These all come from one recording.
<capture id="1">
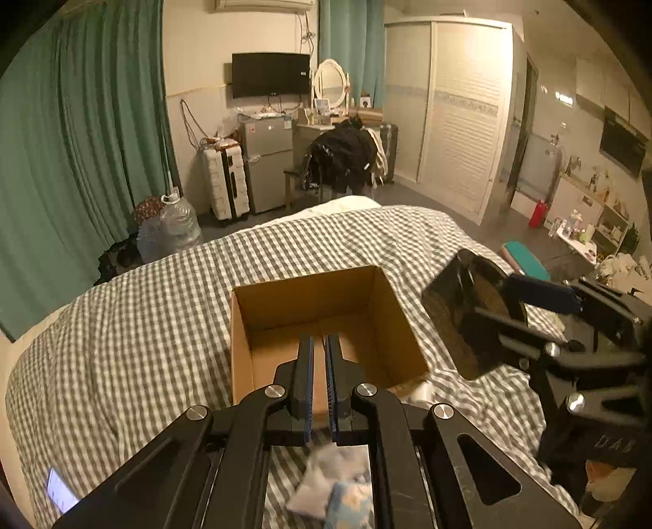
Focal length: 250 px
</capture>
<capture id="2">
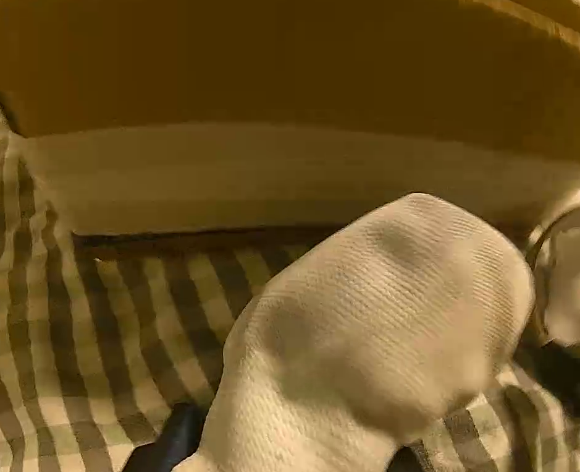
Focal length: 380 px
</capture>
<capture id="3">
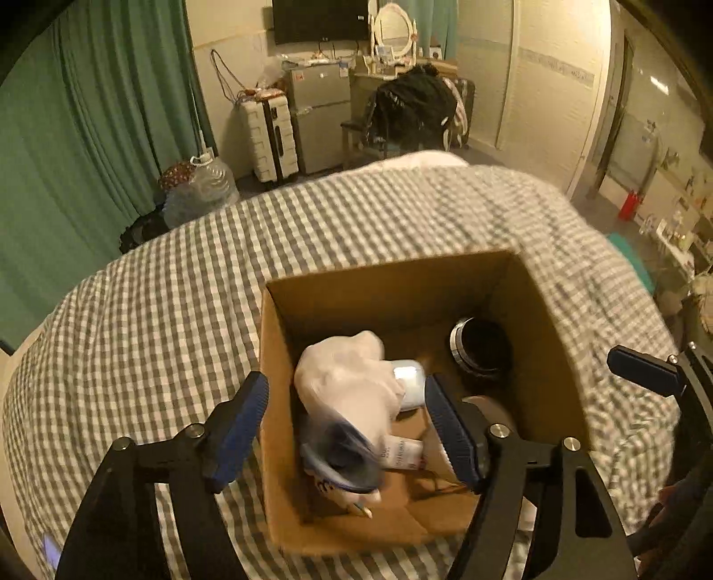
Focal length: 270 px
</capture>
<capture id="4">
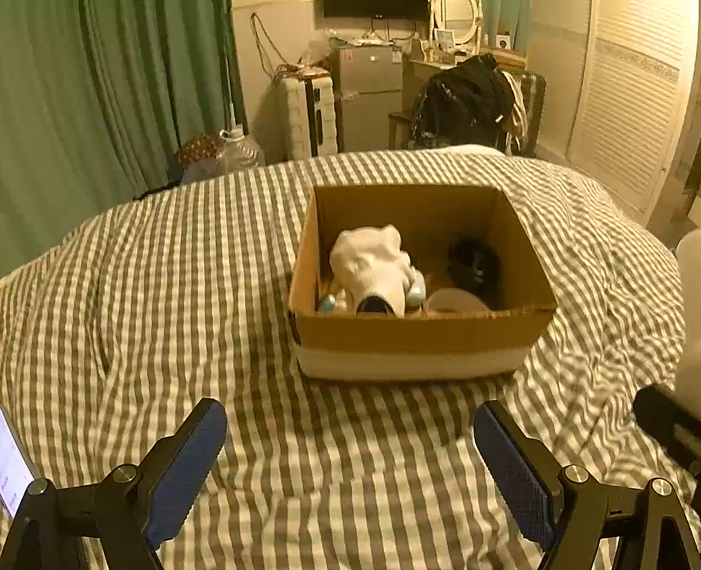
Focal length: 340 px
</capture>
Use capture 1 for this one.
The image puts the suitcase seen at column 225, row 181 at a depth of 1.71 metres.
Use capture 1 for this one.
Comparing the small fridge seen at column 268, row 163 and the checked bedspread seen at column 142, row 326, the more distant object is the small fridge.
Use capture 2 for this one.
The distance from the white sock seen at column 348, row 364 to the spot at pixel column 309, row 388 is 0.01 metres.
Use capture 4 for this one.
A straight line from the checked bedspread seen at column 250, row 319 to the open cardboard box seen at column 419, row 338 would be 0.21 metres long.
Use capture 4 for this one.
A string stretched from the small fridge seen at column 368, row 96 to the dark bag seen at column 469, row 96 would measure 0.81 metres.
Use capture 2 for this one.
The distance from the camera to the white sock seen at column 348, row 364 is 0.07 metres.
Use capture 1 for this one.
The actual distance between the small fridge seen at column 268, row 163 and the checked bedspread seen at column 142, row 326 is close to 1.79 metres.
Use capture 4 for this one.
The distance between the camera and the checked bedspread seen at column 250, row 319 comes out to 0.39 metres.
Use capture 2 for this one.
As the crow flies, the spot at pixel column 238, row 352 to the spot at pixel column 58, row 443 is 0.07 metres.
